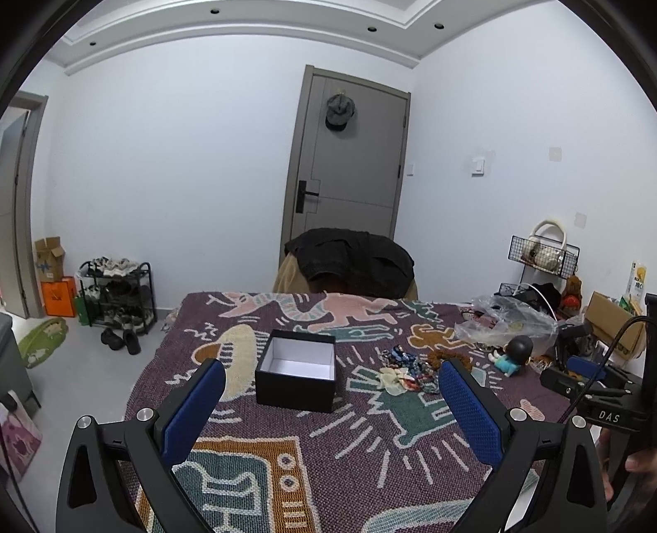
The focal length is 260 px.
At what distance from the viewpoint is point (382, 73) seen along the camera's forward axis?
164.3cm

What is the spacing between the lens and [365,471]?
21.6 centimetres

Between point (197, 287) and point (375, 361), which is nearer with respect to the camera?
point (375, 361)

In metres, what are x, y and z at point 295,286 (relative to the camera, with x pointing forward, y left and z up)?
(0.842, 0.110, -0.066)

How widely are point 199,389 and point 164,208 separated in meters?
1.940

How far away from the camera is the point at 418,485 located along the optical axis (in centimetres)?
19.3

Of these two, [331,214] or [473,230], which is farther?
[331,214]

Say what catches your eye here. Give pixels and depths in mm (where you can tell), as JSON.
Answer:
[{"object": "brown bead bracelet", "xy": [436, 356]}, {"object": "patterned blanket", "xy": [328, 444], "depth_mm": 253}]

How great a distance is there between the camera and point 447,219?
55.84 inches

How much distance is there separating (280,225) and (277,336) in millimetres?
1511

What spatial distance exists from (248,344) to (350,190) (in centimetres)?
163.7

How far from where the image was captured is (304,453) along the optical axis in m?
0.235

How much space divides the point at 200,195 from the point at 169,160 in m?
0.383

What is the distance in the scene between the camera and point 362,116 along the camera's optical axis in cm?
172.5

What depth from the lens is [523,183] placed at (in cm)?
86.0

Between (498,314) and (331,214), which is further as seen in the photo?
(331,214)

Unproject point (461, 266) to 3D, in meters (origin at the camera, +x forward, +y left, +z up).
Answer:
(1.285, -0.736, 0.010)

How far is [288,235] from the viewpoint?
185.7 centimetres
